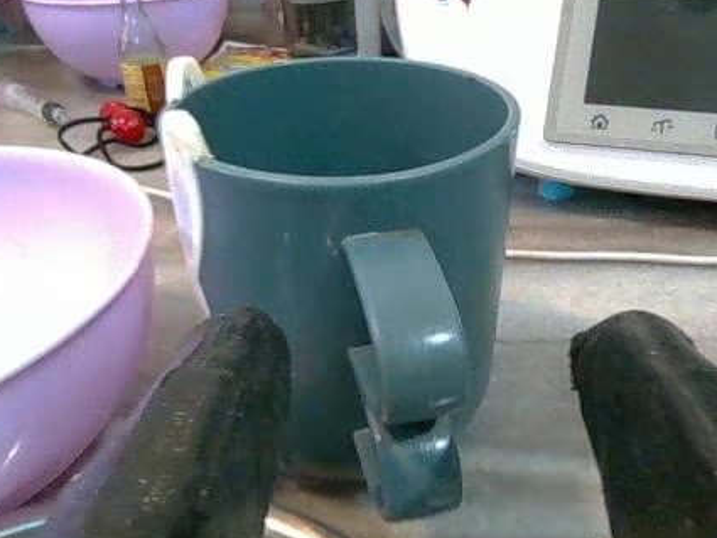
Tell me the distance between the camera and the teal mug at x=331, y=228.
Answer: ~12.4 cm
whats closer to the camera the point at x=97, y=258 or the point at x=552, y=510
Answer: the point at x=552, y=510
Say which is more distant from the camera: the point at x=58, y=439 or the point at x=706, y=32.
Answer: the point at x=706, y=32
